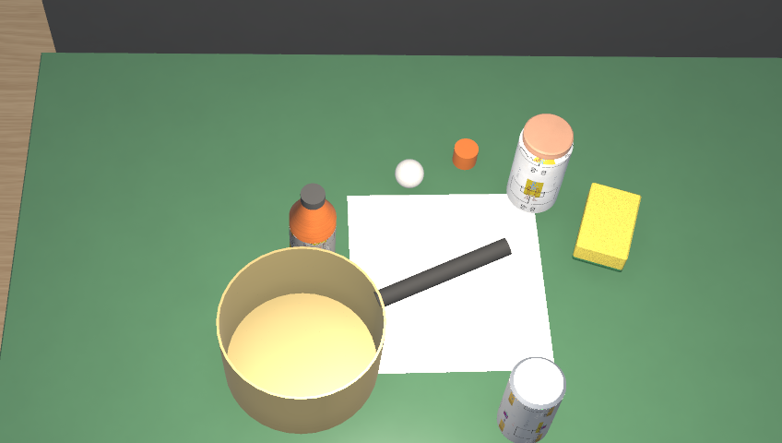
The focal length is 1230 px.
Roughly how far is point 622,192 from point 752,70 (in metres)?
0.34

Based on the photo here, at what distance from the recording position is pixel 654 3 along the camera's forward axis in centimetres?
188.5

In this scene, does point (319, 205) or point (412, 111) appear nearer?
point (319, 205)

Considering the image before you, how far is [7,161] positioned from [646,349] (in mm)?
1474

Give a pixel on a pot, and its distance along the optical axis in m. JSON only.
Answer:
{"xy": [313, 332], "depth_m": 1.565}

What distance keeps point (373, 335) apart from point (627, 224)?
37.3 centimetres

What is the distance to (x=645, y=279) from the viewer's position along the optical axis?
1639mm

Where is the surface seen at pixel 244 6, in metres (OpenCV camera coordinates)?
(-0.220, -0.323, 1.857)

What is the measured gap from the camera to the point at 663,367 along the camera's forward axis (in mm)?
1573

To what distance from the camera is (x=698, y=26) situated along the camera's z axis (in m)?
1.94

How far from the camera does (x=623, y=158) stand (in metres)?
1.74

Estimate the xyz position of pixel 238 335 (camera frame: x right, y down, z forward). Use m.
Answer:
(-0.193, 0.144, 1.557)

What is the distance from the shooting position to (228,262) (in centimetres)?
161.5

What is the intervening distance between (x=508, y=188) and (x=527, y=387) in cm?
35.0

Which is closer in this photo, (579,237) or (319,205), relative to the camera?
(319,205)

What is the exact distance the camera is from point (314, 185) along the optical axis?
1.48 m

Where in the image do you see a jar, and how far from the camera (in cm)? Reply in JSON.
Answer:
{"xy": [539, 162], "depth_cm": 157.3}

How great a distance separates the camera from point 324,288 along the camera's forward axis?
157.5 centimetres

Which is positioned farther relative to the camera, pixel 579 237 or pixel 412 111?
pixel 412 111
